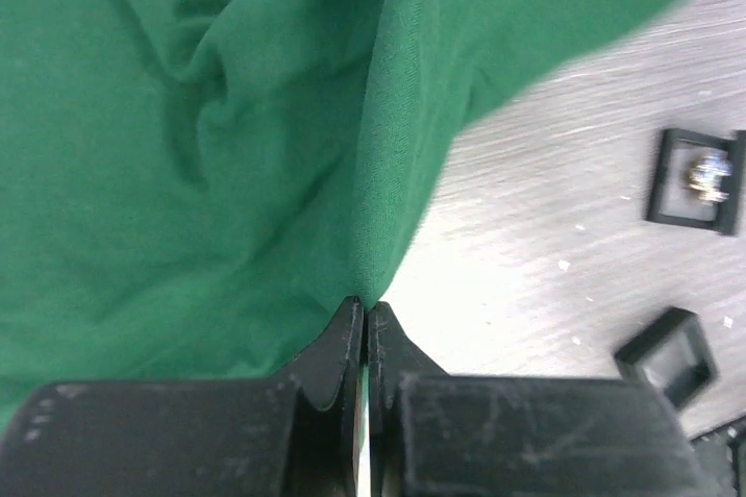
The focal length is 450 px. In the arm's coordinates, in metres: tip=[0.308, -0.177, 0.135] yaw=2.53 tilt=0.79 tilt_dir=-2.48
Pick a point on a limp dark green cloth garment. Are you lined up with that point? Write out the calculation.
Limp dark green cloth garment: pixel (138, 156)
Where the gripper would land, going straight down: (307, 260)
Error right in the picture ≈ -0.086 m
Error up in the picture ≈ 0.056 m
Picture right, in the arm's axes = (cos(yaw), sin(yaw)) = (cos(2.53), sin(2.53)) = (-0.819, 0.574)
Picture up, in the arm's axes = (-sin(yaw), cos(yaw)) = (-0.574, -0.819)
Move = error right × picture right + error up × picture up = -0.086 × (-0.819, 0.574) + 0.056 × (-0.574, -0.819) = (0.038, -0.095) m
Goal = tip + move = (0.308, -0.177) + (0.038, -0.095) = (0.346, -0.272) m
Length of the move = √(0.038² + (-0.095)²) = 0.102 m
Lined up (within 0.02 m)? 0.102 ≥ 0.02, so no
